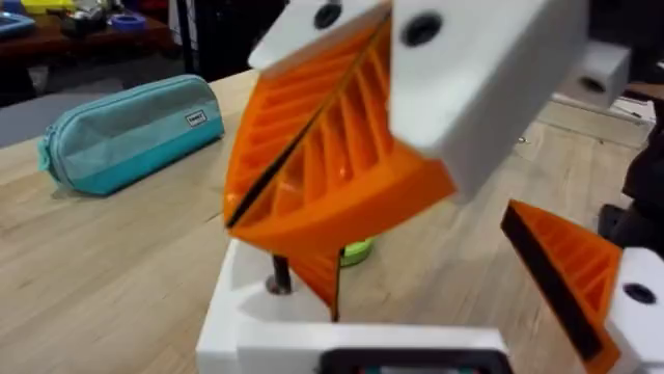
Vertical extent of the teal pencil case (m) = 0.10
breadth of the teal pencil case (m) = 0.10
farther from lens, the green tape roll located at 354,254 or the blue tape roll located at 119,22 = blue tape roll
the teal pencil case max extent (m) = 0.22
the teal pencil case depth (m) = 0.44
